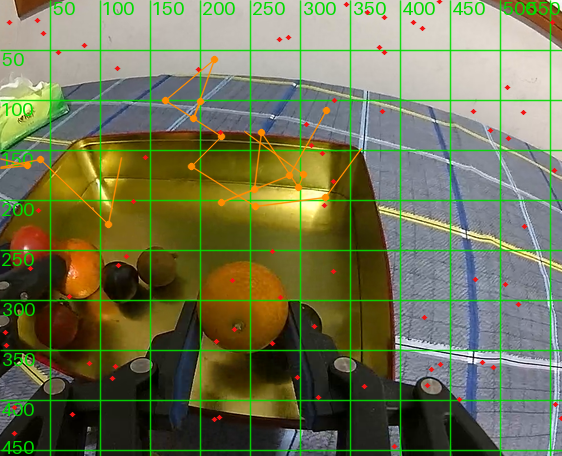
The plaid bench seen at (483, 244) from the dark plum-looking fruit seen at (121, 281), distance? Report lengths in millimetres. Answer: 281
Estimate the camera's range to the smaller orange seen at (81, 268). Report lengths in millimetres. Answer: 146
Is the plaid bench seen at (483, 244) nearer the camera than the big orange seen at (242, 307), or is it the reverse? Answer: big orange
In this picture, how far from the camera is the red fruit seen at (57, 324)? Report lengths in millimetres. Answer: 126
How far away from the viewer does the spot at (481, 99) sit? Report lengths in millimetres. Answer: 451
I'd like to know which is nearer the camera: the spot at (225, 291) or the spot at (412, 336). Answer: spot at (225, 291)
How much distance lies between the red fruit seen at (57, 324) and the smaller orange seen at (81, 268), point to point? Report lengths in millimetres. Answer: 38
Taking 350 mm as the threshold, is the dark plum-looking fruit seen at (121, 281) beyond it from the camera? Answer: No.
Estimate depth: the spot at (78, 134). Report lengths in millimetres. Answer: 305
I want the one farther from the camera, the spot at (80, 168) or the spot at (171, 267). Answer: spot at (80, 168)
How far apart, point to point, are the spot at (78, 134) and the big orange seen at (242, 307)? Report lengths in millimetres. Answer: 355
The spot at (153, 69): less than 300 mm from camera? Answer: No.
